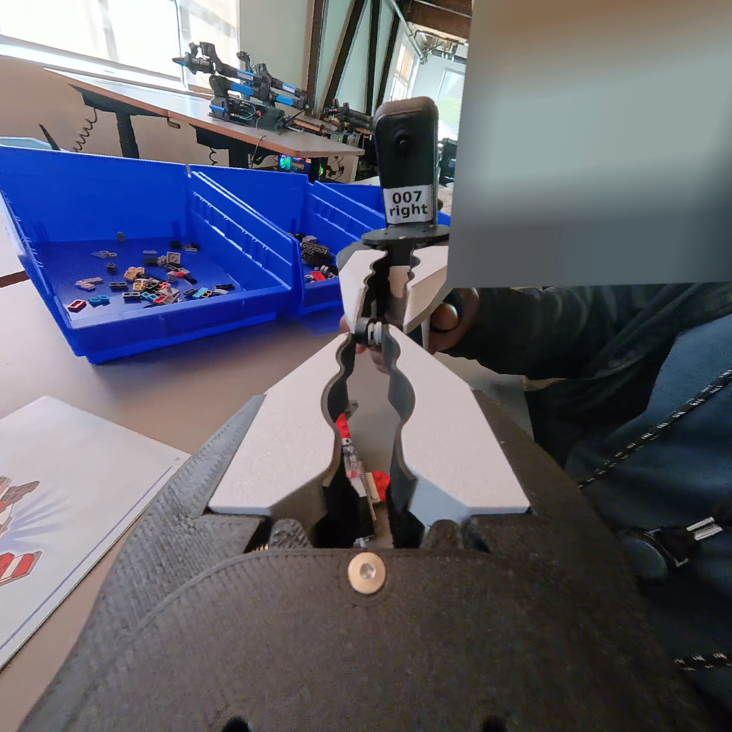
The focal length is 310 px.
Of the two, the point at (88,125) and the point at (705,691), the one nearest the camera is the point at (705,691).
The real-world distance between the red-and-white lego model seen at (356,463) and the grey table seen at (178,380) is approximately 18 centimetres.
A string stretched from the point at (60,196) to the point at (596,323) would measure 64 centimetres.
